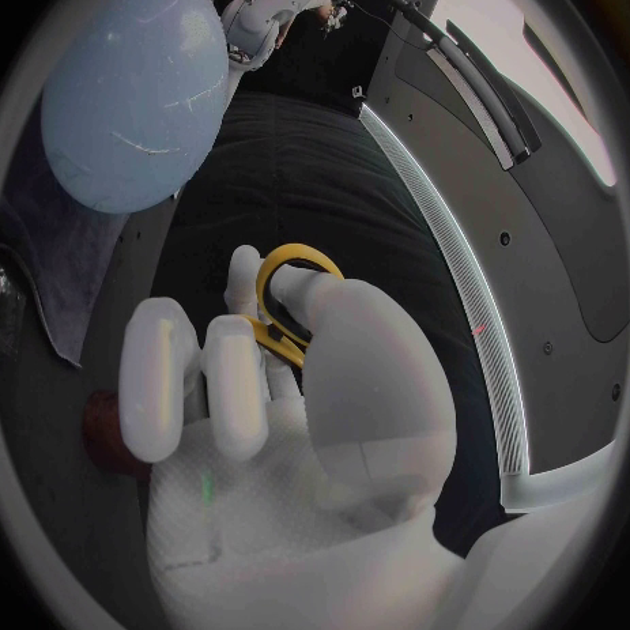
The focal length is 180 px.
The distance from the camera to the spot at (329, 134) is 1.56 meters.
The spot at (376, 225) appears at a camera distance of 1.13 meters.
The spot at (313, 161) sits 1.20 meters from the camera.
